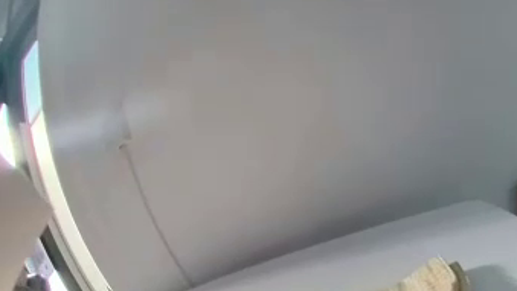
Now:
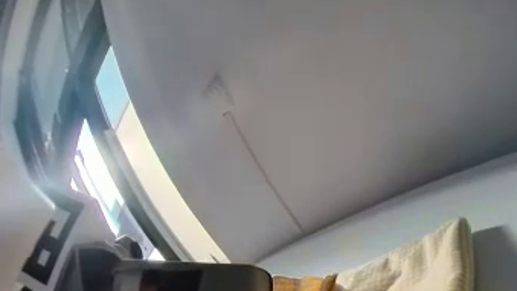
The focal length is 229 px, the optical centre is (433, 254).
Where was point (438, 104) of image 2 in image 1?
[325, 163]
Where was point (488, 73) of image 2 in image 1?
[380, 134]
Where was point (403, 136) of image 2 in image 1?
[288, 194]
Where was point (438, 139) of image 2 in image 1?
[324, 199]
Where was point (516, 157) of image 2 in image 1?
[391, 230]
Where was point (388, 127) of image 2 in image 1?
[273, 183]
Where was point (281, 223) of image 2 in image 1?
[170, 270]
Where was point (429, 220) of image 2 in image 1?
out of view
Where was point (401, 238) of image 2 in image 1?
out of view
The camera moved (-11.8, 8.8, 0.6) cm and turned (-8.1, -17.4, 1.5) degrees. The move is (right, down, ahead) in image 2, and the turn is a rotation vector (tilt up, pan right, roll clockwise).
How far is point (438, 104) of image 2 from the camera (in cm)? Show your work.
Match in image 1: (325, 163)
Lens distortion: too large to triangulate
Depth: about 50.7 cm
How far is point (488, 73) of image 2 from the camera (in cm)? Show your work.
Match in image 1: (380, 134)
Lens distortion: too large to triangulate
Depth: about 46.7 cm
